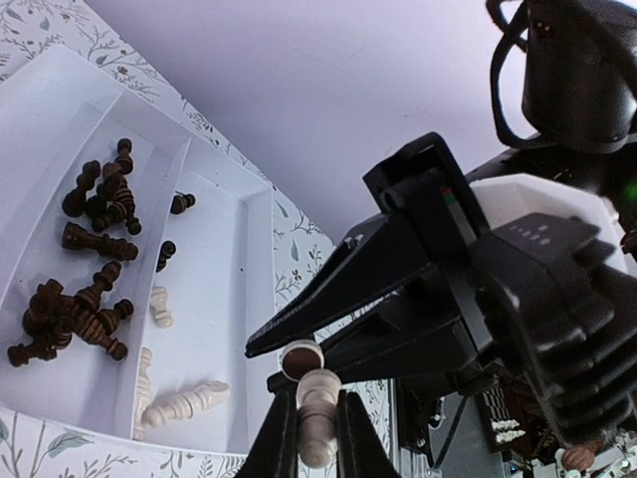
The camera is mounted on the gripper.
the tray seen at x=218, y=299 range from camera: 26.8 cm
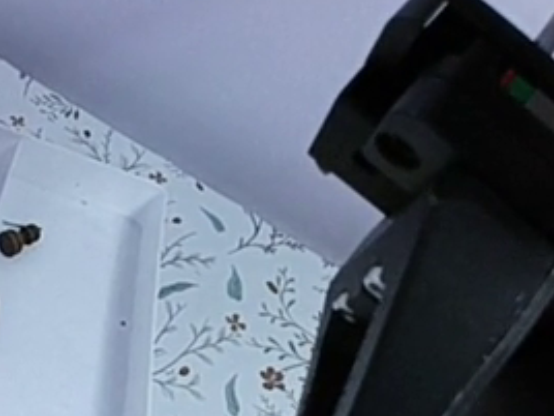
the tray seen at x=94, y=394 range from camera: 36.9 cm
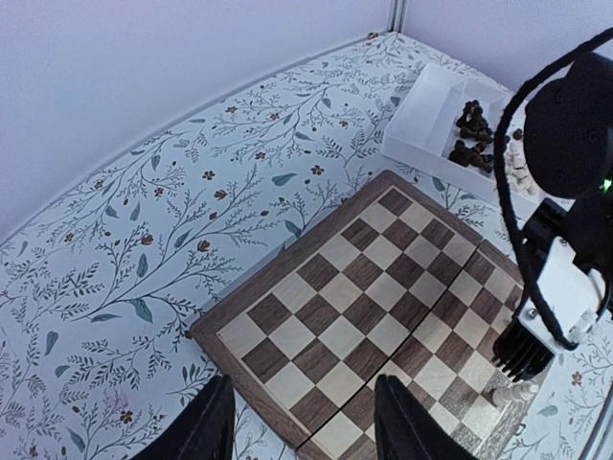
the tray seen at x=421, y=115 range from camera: 48.4 cm
